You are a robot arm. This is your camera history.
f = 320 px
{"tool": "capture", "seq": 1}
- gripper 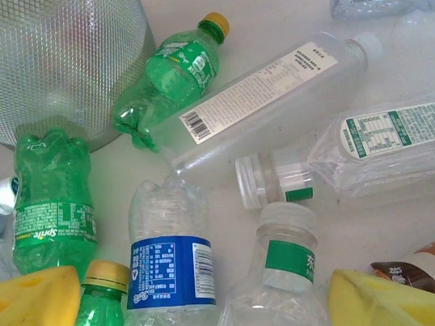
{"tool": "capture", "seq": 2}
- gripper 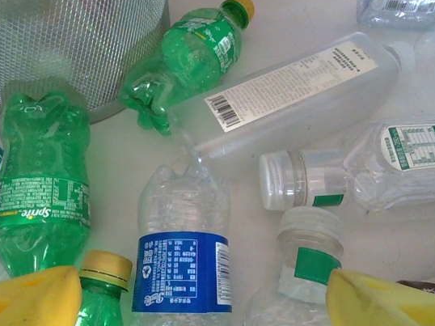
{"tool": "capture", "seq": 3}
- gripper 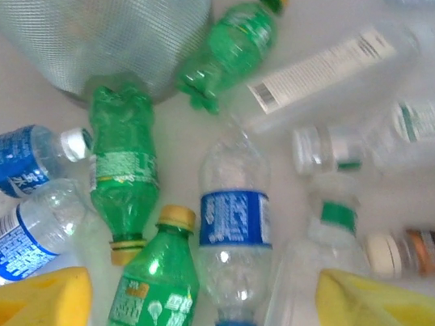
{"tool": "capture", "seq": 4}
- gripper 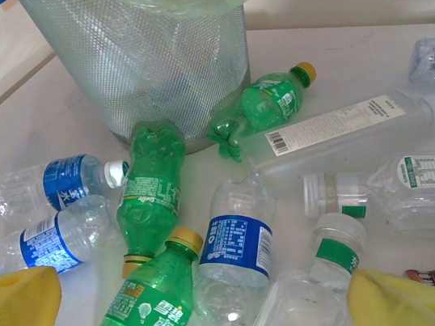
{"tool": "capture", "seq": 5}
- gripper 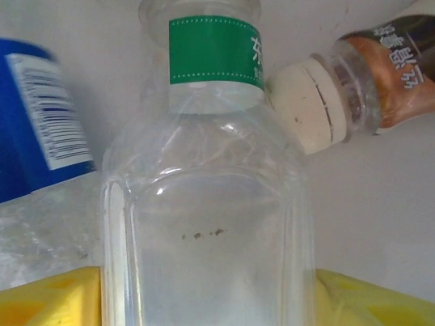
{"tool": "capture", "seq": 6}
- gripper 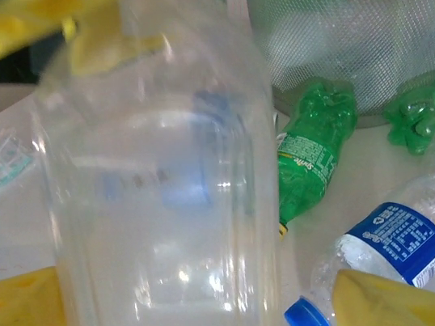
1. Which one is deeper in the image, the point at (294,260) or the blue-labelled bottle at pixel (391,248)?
The point at (294,260)
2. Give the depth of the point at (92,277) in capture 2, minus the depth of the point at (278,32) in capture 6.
-5.4 inches
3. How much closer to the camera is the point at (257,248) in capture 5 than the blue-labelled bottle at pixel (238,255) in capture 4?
5.8 inches
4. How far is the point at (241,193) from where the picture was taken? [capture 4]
10.9 inches
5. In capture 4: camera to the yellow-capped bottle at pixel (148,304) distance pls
8.8 inches
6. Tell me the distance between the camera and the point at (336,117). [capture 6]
11.5 inches
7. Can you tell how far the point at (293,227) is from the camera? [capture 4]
12.1 inches
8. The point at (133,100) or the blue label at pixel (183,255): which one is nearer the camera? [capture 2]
The blue label at pixel (183,255)
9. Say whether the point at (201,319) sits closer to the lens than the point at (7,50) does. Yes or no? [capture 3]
Yes
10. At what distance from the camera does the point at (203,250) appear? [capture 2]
6.8 inches
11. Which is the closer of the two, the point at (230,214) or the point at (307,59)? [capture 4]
The point at (230,214)
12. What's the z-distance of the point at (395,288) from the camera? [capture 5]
5.3 inches
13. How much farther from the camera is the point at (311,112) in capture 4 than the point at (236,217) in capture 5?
12.6 inches
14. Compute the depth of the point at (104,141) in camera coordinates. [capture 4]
18.3 inches
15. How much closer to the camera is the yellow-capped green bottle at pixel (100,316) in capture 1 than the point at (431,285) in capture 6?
1.7 inches
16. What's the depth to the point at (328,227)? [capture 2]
7.7 inches
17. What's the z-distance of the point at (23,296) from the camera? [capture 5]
2.7 inches
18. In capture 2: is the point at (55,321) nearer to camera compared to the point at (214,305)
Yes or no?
Yes
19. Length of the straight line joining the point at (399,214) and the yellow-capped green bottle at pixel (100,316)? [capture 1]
8.6 inches
